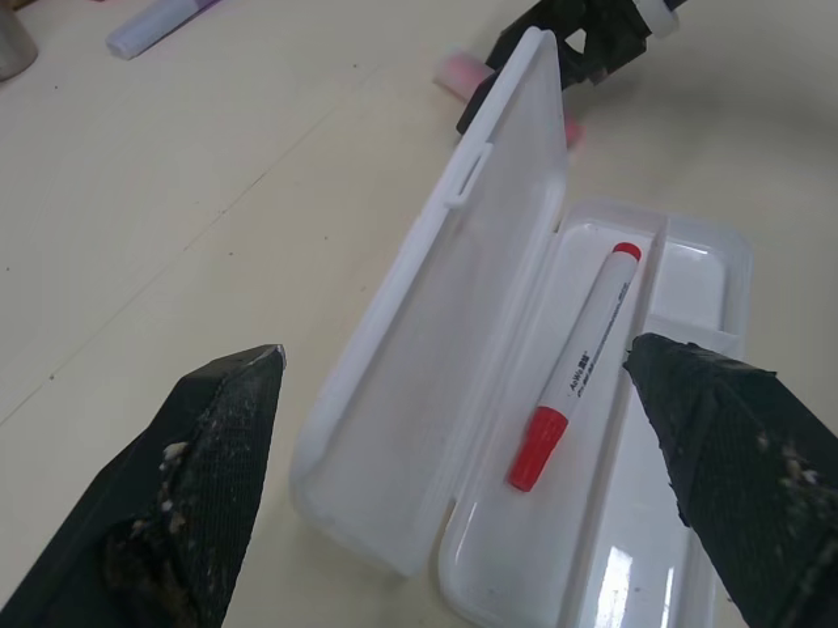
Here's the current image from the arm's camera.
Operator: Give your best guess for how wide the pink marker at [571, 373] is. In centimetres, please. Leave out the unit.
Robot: 1.4
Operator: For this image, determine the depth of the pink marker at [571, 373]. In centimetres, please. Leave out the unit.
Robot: 21.3
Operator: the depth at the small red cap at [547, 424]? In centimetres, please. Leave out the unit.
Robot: 20.1
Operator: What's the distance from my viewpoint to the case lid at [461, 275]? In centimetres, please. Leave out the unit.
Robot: 18.0
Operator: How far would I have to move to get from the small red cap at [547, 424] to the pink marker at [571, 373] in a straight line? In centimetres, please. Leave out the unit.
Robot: 2.5
